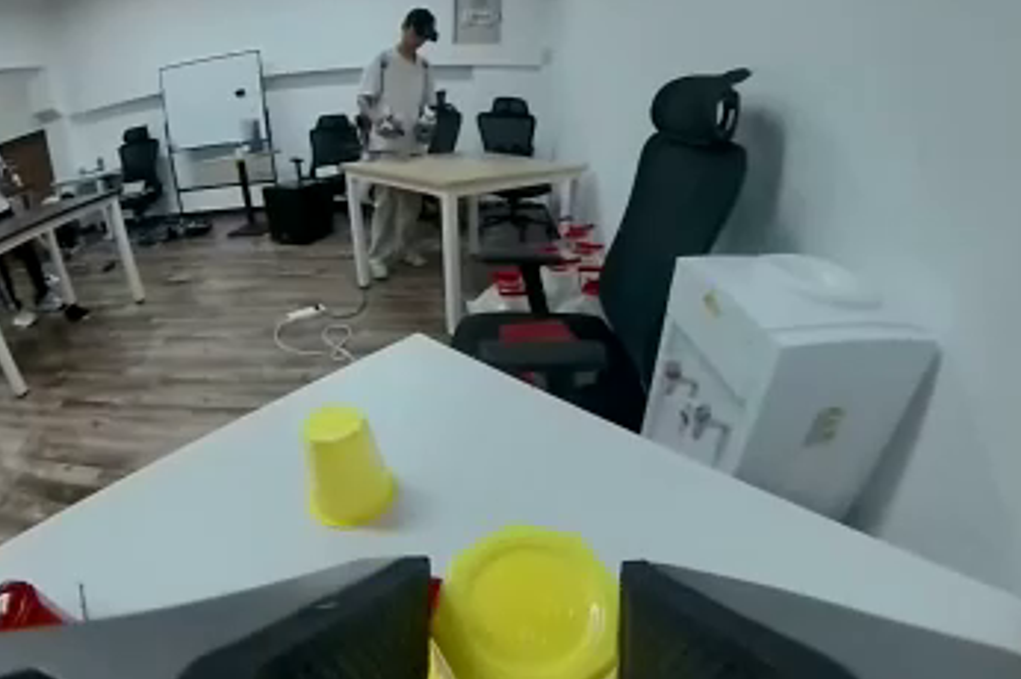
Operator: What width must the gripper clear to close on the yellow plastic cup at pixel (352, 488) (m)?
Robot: around 0.054 m
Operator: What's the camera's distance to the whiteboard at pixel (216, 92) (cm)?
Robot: around 365.7 cm
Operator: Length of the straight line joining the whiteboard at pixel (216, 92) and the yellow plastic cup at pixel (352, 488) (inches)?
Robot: around 205.8 in
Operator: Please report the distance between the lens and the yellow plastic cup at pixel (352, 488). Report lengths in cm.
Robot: around 31.1 cm
